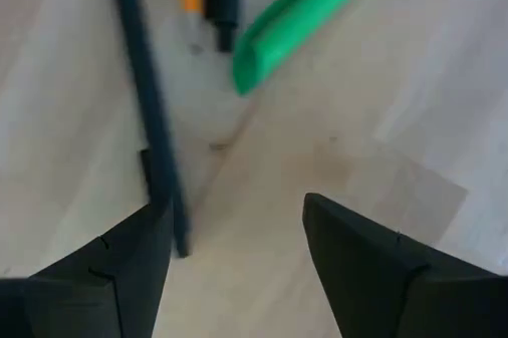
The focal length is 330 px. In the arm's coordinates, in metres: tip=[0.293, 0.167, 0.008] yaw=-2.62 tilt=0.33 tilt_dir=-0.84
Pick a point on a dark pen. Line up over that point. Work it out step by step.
Dark pen: at (151, 107)
Where the gripper would land: (246, 204)
Gap right in the picture ≈ -0.035 m
Gap up in the picture ≈ 0.036 m
Picture right, in the arm's axes = (cos(yaw), sin(yaw)) = (cos(-2.62), sin(-2.62)) = (-0.867, -0.498)
Picture up, in the arm's axes = (-sin(yaw), cos(yaw)) = (0.498, -0.867)
Move = gap right * picture right + gap up * picture up = -0.035 * (-0.867, -0.498) + 0.036 * (0.498, -0.867) = (0.048, -0.014) m
New position = tip + move = (0.293, 0.167) + (0.048, -0.014) = (0.341, 0.153) m
Distance to move = sqrt(0.048^2 + (-0.014)^2) = 0.050 m
Lined up before moving (within 0.02 m)? 0.050 >= 0.02, so no
